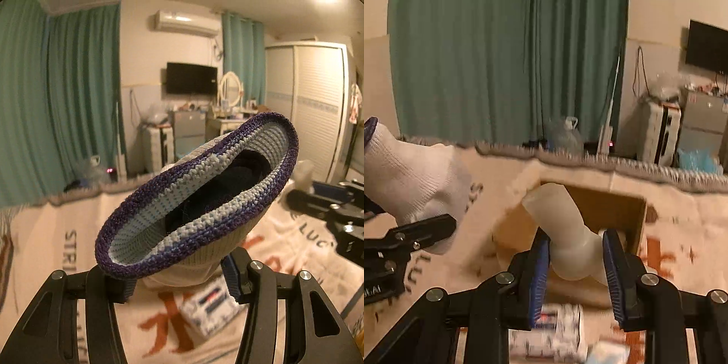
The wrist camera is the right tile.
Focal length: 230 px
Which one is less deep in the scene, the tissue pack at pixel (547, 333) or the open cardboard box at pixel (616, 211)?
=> The tissue pack
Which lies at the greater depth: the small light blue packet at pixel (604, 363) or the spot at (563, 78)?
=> The spot at (563, 78)
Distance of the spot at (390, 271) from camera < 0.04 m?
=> No
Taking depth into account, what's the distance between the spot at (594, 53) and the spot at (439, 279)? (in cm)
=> 216.4 cm
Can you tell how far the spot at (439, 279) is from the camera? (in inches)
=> 16.1 in
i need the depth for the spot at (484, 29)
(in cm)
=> 133.8 cm
